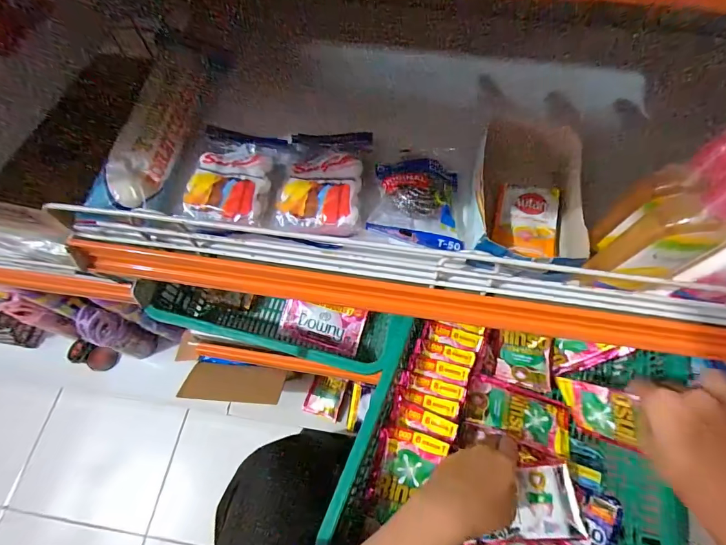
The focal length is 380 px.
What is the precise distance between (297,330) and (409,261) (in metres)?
0.28

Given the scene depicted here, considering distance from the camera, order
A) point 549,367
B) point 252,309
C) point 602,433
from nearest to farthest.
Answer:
point 602,433, point 549,367, point 252,309

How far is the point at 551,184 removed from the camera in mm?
312

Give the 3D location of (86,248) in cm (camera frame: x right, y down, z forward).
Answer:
(-23.4, -2.1, 31.9)

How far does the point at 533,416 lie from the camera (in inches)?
18.14

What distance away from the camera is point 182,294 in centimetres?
49.9

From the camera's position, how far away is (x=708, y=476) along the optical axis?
9.92 inches

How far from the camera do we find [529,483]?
396mm

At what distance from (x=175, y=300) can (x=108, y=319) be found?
26.6 centimetres

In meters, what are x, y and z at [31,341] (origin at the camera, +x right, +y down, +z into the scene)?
(-0.699, 0.146, 0.791)

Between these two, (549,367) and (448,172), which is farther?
(549,367)

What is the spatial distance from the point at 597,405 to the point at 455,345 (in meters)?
0.15

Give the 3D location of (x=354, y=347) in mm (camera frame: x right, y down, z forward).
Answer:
(-12, 102, 514)

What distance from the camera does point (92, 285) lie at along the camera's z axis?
20.54 inches

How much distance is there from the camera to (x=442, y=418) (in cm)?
41.8

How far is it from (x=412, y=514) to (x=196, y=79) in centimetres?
42.9

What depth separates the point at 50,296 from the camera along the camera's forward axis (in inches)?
23.88

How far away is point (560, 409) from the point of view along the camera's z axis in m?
0.47

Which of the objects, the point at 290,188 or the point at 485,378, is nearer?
the point at 290,188

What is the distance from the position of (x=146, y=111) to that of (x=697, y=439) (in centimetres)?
49.3

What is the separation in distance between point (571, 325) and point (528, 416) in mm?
182

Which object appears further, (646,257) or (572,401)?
(572,401)

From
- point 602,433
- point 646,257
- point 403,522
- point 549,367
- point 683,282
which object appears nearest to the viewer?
point 646,257
